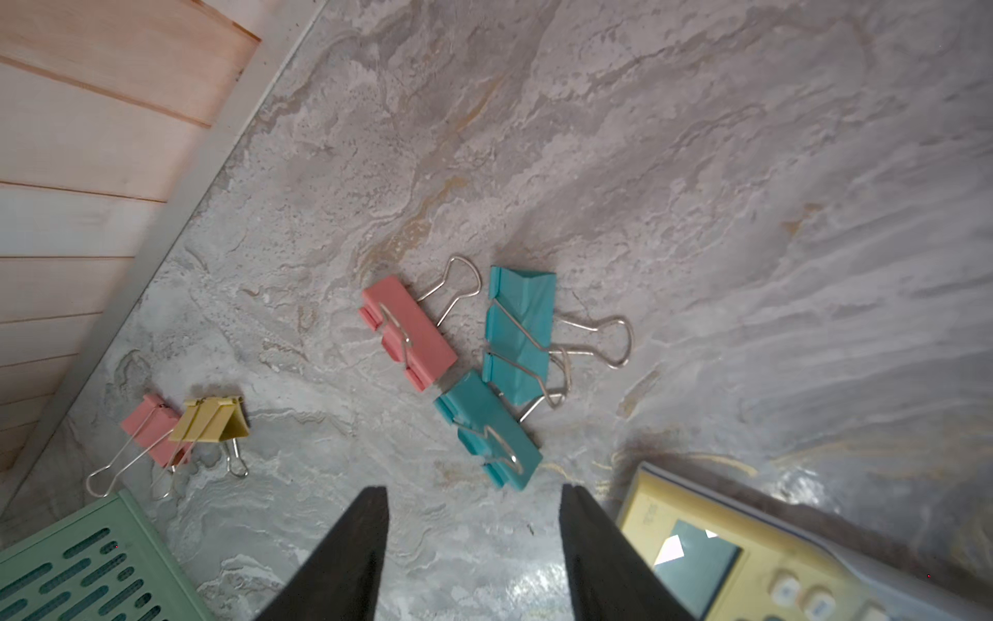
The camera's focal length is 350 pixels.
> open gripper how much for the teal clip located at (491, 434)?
0.026 m
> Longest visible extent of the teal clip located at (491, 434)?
0.052 m
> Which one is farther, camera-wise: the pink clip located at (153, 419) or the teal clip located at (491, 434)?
The pink clip
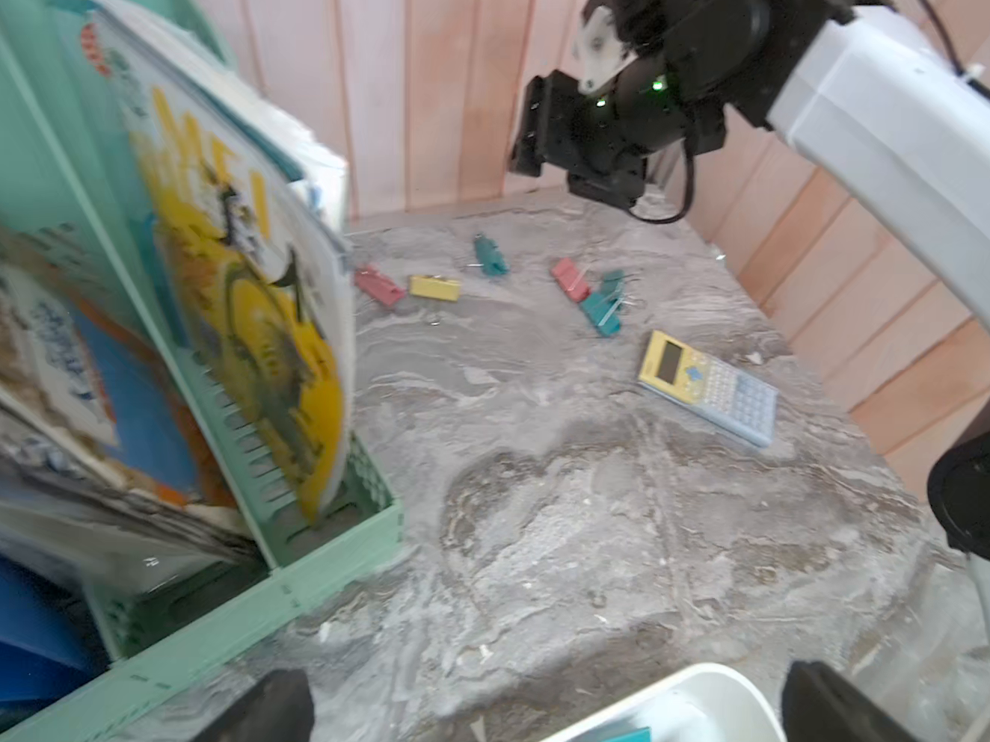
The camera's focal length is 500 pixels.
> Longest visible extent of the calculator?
0.161 m
